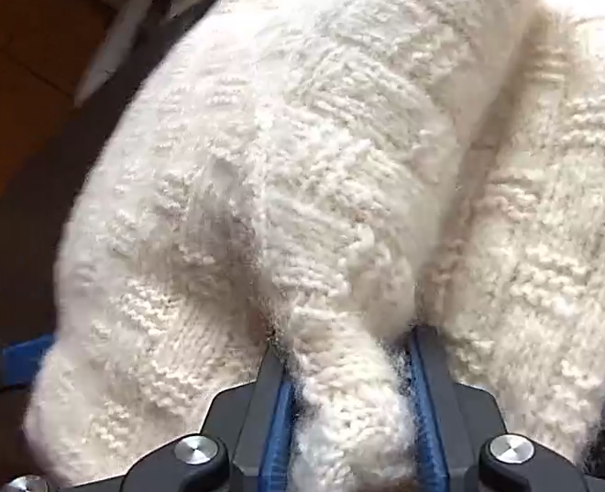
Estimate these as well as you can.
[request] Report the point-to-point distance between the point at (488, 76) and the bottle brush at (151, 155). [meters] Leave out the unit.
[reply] bottle brush not visible
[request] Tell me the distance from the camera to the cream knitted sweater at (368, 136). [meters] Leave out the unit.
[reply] 0.110
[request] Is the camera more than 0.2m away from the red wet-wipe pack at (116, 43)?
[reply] can't see any red wet-wipe pack
